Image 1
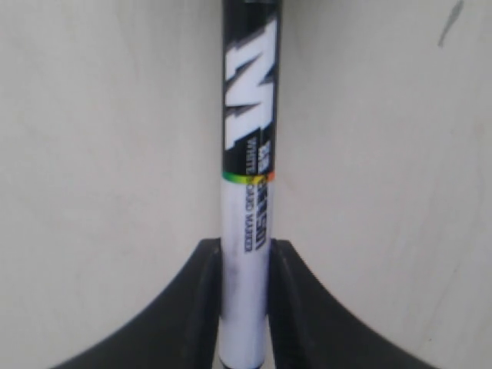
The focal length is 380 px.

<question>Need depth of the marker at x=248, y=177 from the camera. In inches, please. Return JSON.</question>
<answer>{"result_in": 3.5}</answer>
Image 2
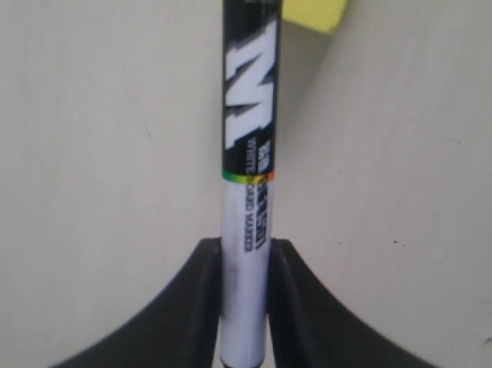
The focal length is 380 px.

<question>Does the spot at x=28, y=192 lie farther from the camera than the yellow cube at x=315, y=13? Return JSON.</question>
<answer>{"result": true}</answer>
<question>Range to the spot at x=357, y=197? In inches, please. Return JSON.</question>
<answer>{"result_in": 9.7}</answer>
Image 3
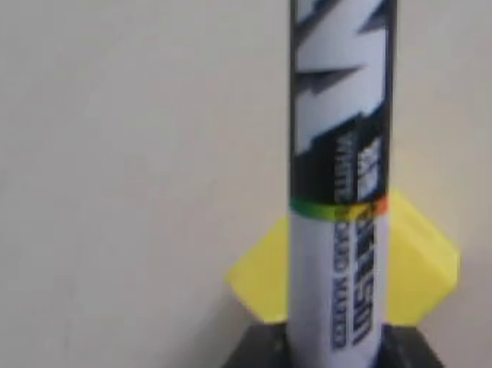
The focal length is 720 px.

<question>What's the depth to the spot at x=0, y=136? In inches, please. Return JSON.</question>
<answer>{"result_in": 14.1}</answer>
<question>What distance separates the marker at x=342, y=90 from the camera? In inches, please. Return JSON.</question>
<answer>{"result_in": 3.6}</answer>
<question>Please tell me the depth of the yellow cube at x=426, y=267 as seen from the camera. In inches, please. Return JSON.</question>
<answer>{"result_in": 9.5}</answer>
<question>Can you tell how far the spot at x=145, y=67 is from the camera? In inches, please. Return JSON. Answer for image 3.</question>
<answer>{"result_in": 13.0}</answer>
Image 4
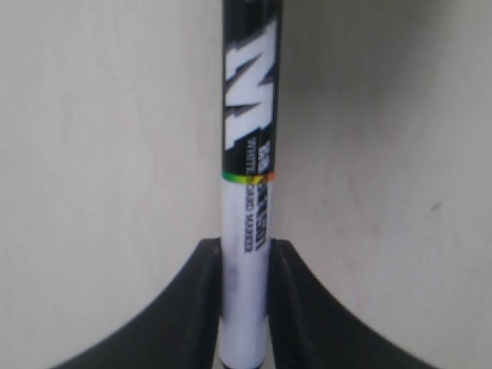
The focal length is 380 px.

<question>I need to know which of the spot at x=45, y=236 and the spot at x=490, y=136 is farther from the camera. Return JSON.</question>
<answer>{"result": "spot at x=45, y=236"}</answer>
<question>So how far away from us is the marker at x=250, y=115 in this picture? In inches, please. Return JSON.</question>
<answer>{"result_in": 3.4}</answer>
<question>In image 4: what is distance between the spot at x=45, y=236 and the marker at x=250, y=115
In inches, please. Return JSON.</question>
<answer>{"result_in": 4.1}</answer>
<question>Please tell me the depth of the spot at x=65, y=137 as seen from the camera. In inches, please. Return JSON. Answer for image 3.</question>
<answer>{"result_in": 13.7}</answer>
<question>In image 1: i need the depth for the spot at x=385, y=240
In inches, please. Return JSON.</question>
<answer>{"result_in": 5.8}</answer>
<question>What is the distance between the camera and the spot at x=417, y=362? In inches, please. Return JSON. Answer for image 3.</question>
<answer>{"result_in": 3.9}</answer>
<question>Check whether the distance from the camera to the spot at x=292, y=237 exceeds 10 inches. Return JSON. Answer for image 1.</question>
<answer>{"result": false}</answer>
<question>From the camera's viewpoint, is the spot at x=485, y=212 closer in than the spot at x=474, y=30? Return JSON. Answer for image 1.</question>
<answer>{"result": false}</answer>
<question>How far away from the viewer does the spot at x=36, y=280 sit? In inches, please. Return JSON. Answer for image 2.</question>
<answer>{"result_in": 14.4}</answer>
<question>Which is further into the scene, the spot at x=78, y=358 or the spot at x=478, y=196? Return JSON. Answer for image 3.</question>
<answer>{"result": "spot at x=78, y=358"}</answer>
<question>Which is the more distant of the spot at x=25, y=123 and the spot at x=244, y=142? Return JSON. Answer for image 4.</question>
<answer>{"result": "spot at x=25, y=123"}</answer>
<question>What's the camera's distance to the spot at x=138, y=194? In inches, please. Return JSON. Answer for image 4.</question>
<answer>{"result_in": 5.3}</answer>
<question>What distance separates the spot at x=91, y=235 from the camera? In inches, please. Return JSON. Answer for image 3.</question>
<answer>{"result_in": 13.8}</answer>
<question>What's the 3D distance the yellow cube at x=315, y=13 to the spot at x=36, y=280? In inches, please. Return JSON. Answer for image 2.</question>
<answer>{"result_in": 13.7}</answer>
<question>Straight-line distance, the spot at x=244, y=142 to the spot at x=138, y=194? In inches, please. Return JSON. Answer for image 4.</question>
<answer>{"result_in": 2.4}</answer>
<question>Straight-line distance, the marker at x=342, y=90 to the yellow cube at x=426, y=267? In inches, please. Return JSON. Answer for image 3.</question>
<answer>{"result_in": 6.4}</answer>
